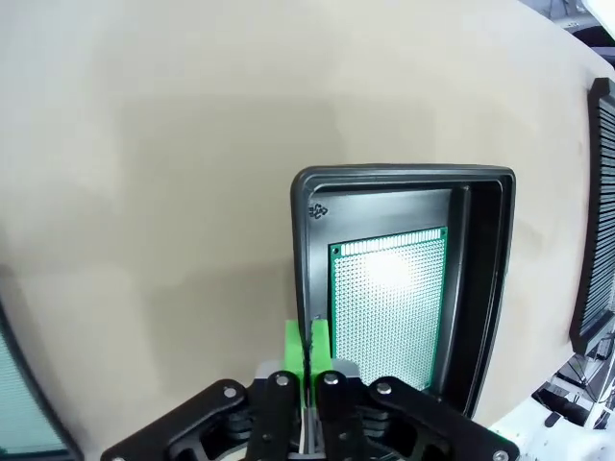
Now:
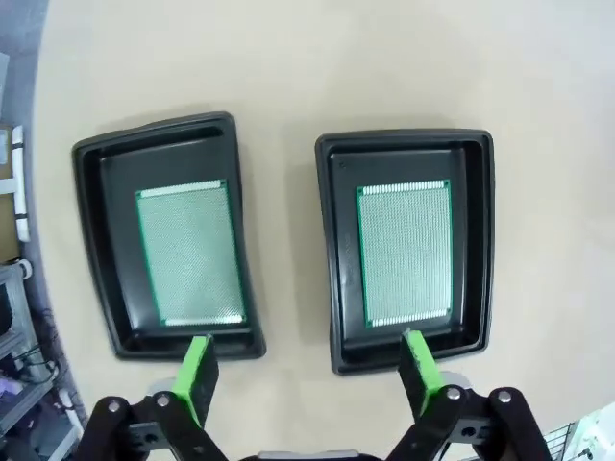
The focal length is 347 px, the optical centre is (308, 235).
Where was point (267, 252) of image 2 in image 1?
[65, 384]
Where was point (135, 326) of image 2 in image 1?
out of view
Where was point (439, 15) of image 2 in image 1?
[232, 51]
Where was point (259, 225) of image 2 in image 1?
[48, 358]
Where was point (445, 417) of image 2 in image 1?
on the gripper
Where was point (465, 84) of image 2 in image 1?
[267, 144]
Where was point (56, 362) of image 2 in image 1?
out of view
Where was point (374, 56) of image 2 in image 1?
[138, 129]
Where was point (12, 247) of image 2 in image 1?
out of view
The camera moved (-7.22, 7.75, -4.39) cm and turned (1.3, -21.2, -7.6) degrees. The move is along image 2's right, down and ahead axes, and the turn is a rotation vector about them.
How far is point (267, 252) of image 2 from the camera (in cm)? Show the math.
Match in image 1: (65, 384)
Lens distortion: too large to triangulate
Depth ~ 27.7 cm
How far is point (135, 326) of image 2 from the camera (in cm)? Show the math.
Match in image 1: out of view, so can't triangulate
Depth ~ 28.4 cm
